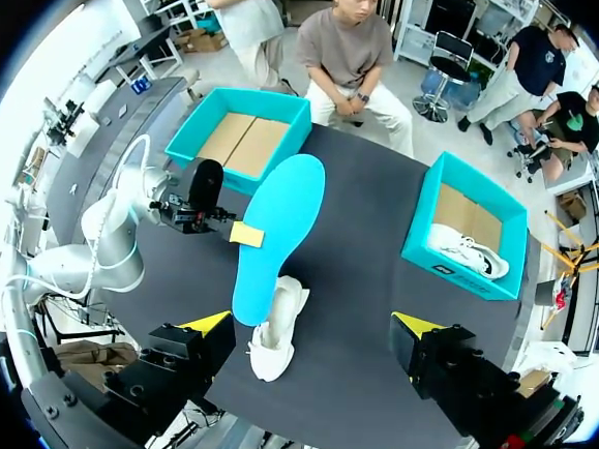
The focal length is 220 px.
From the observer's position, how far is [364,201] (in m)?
0.60

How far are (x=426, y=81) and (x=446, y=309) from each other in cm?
221.1

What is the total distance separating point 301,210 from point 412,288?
0.44 meters

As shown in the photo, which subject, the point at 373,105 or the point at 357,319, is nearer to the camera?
the point at 357,319

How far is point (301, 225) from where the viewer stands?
0.869 feet

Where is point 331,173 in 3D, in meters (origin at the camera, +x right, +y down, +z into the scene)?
(0.095, -0.155, 0.636)

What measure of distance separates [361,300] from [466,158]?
1.86 metres

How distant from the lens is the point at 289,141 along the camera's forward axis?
1.829 ft

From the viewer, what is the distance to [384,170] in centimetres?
62.3

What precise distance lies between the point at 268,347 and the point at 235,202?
1.388ft

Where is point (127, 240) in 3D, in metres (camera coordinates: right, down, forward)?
(-0.313, 0.023, 0.303)

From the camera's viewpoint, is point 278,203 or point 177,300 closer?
point 278,203

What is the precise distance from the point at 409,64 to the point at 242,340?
3.11m

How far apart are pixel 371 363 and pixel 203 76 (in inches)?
126.79

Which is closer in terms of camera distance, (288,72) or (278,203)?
(278,203)

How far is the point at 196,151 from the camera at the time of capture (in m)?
0.70

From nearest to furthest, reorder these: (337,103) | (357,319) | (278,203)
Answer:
(278,203) → (357,319) → (337,103)

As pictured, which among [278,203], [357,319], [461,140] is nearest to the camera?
[278,203]

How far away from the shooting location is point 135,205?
29.6 centimetres

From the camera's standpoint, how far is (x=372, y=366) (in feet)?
1.54

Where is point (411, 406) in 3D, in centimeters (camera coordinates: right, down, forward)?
(32.5, 53.9, 41.1)

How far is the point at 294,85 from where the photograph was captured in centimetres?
187.2

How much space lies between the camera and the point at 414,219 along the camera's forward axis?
553 mm
